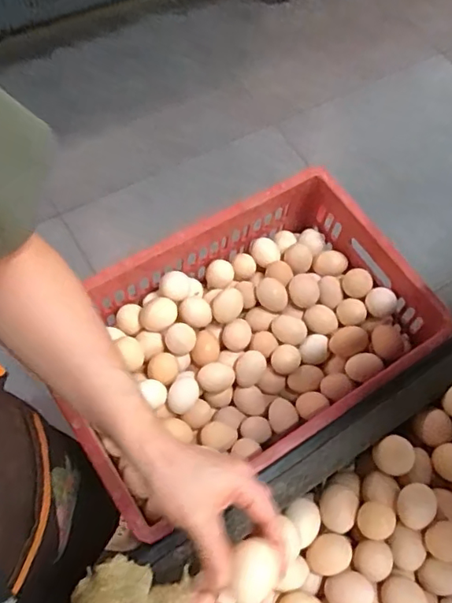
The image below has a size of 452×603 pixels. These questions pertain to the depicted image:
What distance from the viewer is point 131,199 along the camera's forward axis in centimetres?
177.9

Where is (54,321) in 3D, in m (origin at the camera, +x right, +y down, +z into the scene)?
(-0.134, 0.017, 0.431)

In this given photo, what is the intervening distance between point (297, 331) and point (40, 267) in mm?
412

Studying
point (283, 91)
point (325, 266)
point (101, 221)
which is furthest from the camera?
point (283, 91)

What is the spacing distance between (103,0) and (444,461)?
215.3 cm

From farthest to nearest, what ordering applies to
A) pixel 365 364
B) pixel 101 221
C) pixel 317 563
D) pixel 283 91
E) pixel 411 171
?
pixel 283 91 → pixel 411 171 → pixel 101 221 → pixel 365 364 → pixel 317 563

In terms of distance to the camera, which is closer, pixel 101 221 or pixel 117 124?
pixel 101 221

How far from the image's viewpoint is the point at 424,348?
0.670 meters

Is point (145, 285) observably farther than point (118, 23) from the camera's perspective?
No

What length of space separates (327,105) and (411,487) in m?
1.841

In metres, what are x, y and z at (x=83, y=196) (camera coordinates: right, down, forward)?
(-0.450, -0.327, 1.770)

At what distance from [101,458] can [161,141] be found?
1524mm

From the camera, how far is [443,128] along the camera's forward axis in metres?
2.070

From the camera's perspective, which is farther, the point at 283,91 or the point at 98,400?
the point at 283,91

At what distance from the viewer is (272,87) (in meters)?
2.230

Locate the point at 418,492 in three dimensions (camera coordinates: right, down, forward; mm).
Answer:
(211, 209, 577)

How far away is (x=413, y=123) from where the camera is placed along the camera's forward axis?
208.7cm

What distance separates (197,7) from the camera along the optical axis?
224.0cm

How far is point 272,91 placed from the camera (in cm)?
223.5

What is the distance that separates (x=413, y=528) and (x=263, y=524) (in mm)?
243

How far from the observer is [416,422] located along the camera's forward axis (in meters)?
0.638

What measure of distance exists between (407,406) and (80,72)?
189.7 centimetres

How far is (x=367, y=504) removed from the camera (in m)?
0.575
